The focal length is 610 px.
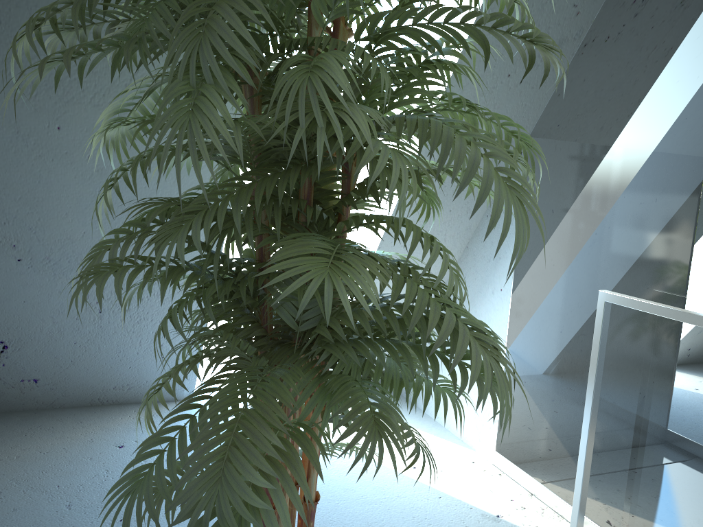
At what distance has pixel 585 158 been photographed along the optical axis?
211cm

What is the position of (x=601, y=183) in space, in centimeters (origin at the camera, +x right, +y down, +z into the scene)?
(84, -27, 204)

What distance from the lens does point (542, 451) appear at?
2.30 metres

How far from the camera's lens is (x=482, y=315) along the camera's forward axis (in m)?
2.66

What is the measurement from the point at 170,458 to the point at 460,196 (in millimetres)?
1797

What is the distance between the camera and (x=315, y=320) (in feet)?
3.66

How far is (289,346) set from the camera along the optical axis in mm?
1162

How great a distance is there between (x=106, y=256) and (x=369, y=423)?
1.66 metres

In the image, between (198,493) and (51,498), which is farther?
(51,498)

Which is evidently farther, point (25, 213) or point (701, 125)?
point (25, 213)

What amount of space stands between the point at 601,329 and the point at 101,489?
1779 mm

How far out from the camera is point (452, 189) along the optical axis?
250 centimetres

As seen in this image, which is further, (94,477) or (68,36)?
(94,477)

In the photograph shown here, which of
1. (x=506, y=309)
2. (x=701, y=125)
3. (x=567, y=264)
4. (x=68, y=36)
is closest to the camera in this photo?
(x=68, y=36)

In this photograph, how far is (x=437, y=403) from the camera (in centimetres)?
105

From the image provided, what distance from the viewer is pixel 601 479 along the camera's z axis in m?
2.03

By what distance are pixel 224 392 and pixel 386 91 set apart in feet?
1.75

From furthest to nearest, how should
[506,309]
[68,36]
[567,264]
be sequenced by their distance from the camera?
[506,309] > [567,264] > [68,36]

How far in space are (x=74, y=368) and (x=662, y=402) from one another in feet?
7.57

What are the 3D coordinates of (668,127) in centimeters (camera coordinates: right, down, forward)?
(94, -40, 180)

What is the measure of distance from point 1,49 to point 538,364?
6.67ft

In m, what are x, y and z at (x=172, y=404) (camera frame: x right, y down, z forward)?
(-0.88, 0.69, 2.99)

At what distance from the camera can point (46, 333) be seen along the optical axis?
8.10 ft
